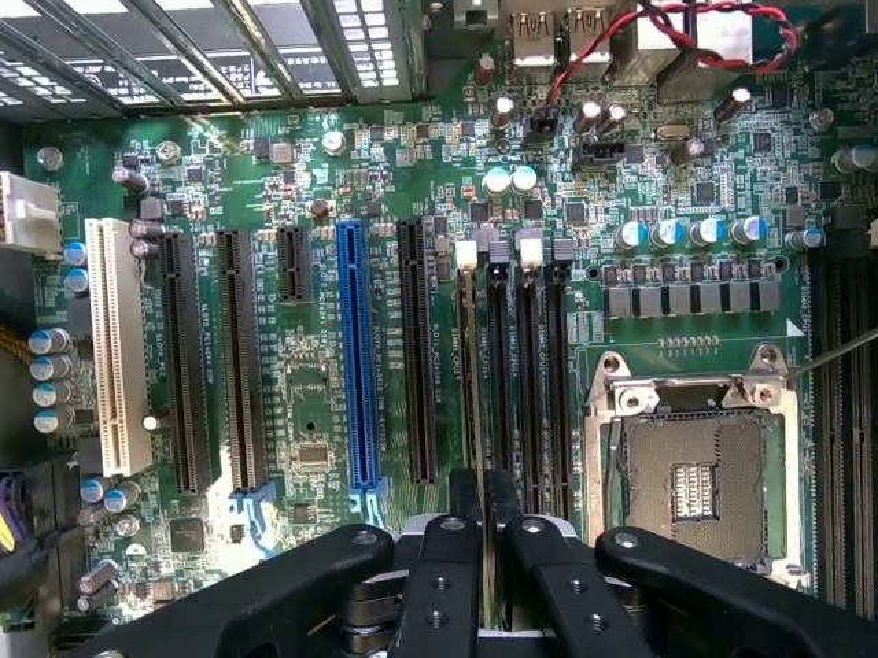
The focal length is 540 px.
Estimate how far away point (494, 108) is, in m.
0.182
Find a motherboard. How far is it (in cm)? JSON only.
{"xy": [316, 410], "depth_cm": 19.4}
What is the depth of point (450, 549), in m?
0.103
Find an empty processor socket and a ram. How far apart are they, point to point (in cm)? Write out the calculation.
Empty processor socket: at (700, 474), depth ≈ 19.2 cm
Ram: at (473, 369), depth ≈ 18.8 cm
Gap across the image ≈ 9.0 cm
Depth gap = 19.2 - 18.8 = 0.4 cm
Straight-line distance = √(gap across the image² + depth gap²) = √(9.0² + 0.4²) = 9.0 cm
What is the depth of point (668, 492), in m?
0.192
